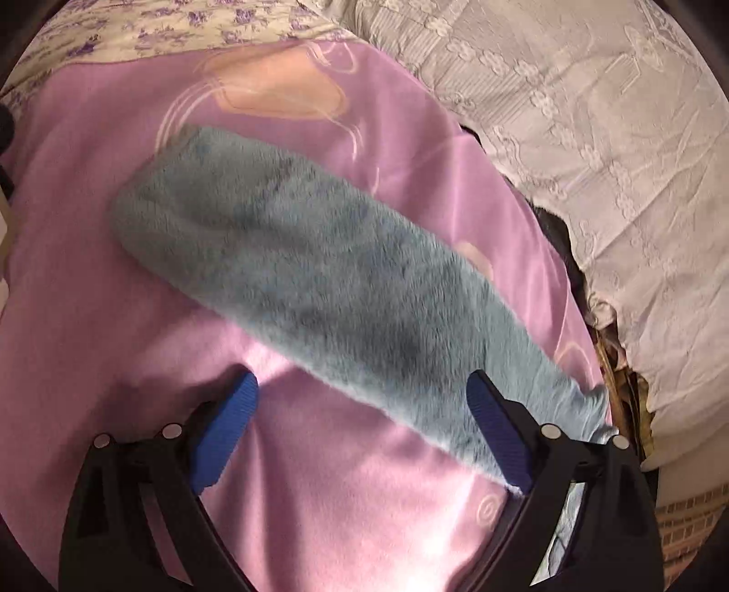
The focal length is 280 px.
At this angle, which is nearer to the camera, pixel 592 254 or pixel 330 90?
pixel 330 90

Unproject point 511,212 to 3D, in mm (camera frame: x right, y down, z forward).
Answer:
(180, -103, 292)

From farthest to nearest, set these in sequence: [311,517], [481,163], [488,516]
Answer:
[481,163]
[488,516]
[311,517]

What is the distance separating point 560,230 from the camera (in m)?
0.425

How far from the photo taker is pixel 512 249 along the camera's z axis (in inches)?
10.06

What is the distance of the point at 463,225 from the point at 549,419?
192mm

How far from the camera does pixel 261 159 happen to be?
0.410 ft

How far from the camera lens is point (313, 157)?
0.152 m

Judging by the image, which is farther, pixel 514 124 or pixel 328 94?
pixel 514 124

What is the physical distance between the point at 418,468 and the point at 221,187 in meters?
0.159

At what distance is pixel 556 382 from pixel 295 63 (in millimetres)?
400

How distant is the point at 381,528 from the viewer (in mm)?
91

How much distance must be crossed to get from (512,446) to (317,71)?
12.35 inches

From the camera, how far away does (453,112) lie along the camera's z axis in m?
0.405

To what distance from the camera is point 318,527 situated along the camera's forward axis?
7.9 centimetres

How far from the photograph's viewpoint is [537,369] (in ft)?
0.654

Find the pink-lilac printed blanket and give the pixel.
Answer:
[114,319]

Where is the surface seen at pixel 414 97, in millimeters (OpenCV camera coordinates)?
(66, -252, 280)
